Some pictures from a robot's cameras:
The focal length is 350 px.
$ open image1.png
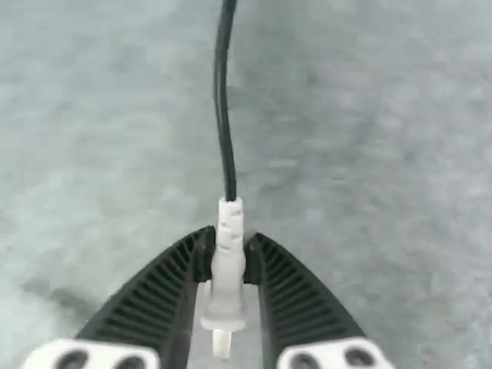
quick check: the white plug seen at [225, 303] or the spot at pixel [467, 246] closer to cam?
The white plug seen at [225, 303] sits closer.

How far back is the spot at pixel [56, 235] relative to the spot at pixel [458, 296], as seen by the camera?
Something like 1.5 inches.

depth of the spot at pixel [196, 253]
It's 4.4 inches away.

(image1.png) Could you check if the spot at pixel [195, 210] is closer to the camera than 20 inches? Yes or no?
yes

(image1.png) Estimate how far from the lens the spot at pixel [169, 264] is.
That's 4.1 inches.

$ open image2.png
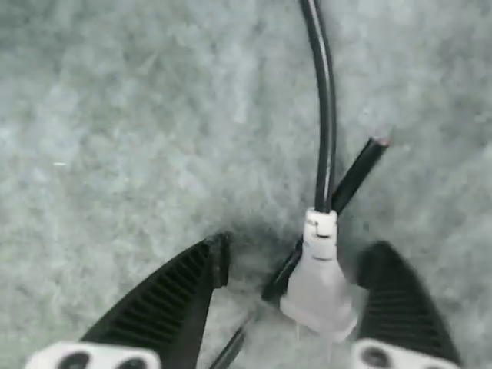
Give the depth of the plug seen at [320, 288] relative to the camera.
Maybe 4.1 inches.

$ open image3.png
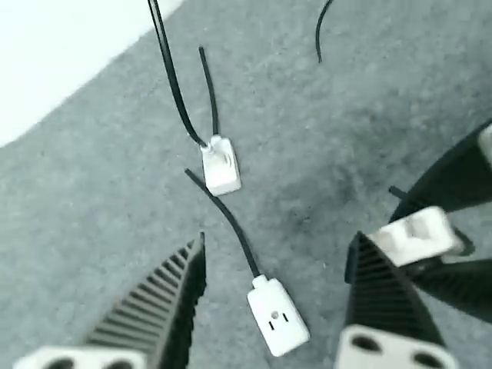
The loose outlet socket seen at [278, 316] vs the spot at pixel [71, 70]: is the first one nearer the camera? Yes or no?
yes

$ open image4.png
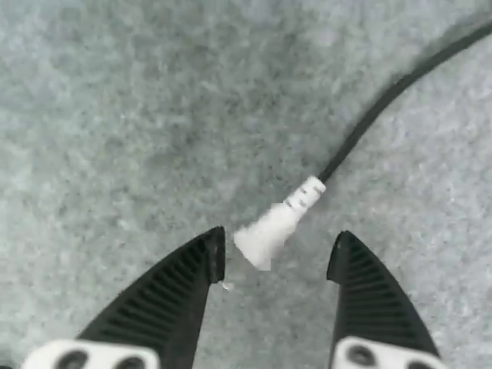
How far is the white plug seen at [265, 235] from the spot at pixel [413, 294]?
Straight line: 2.7 inches.

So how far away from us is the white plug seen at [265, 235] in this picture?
The depth is 5.5 inches.

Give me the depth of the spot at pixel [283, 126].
The depth is 5.1 inches.

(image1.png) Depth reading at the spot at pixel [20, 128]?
It's roughly 8.6 inches from the lens.

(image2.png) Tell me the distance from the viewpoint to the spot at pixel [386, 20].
About 3.8 inches from the camera.

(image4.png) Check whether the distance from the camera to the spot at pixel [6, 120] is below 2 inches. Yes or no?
no

